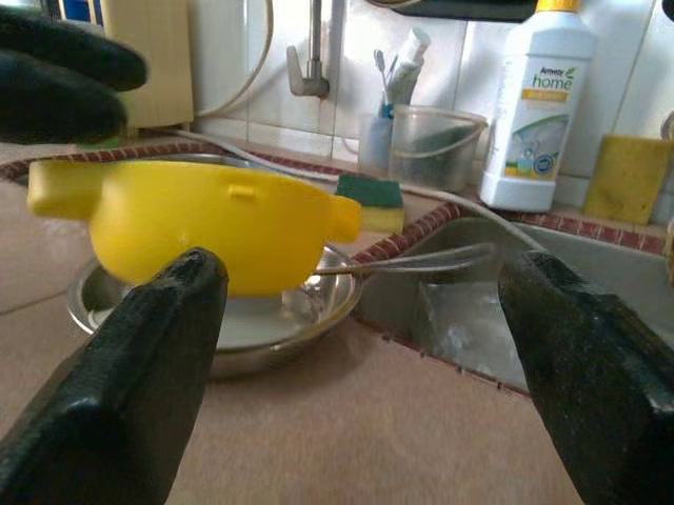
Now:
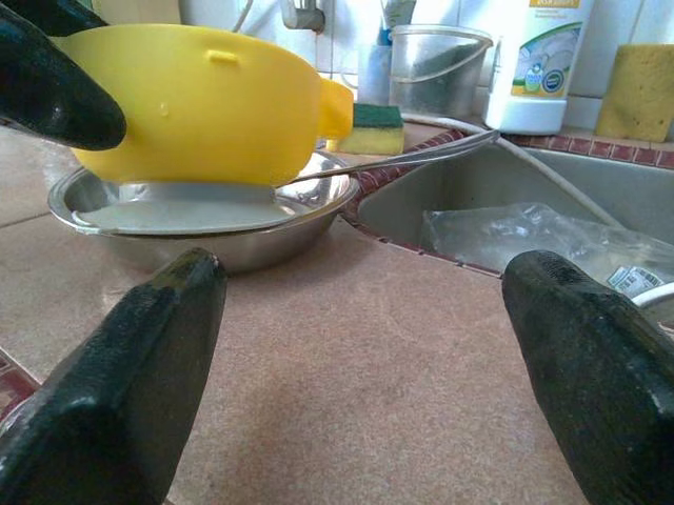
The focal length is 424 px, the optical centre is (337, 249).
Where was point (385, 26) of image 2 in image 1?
[387, 101]
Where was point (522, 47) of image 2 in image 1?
[515, 134]
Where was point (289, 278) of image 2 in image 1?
[297, 382]
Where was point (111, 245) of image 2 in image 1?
hidden
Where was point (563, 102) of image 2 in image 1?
[553, 184]
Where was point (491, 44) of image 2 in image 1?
[486, 125]
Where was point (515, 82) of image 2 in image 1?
[508, 164]
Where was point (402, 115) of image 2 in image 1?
[402, 188]
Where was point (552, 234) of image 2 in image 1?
hidden
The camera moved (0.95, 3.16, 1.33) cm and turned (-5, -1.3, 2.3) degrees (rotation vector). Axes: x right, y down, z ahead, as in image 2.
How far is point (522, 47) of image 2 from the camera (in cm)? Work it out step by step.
In image 1: (515, 134)
Lens distortion: small
Without the rotation = (515, 134) rotated by (5, 1.3, -2.3) degrees = (526, 84)
Disparity in y = 84 - 47 = 37 px
Pixels from centre = 84 - 249 = -165 px
Depth = (focal length * move down - pixels from centre * move ahead) / disparity = (424 * 3.16 - (-165) * 1.33) / 37 = (1339.84 - (-219.45)) / 37 = 1559.29 / 37 = 42.1 cm
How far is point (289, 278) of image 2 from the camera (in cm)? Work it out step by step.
In image 1: (297, 382)
Lens distortion: small
Without the rotation = (297, 382) rotated by (5, 1.3, -2.3) degrees = (312, 343)
Disparity in y = 343 - 278 = 65 px
Pixels from centre = 343 - 249 = 94 px
Depth = (focal length * move down - pixels from centre * move ahead) / disparity = (424 * 3.16 - 94 * 1.33) / 65 = (1339.84 - 125.02) / 65 = 1214.82 / 65 = 18.7 cm
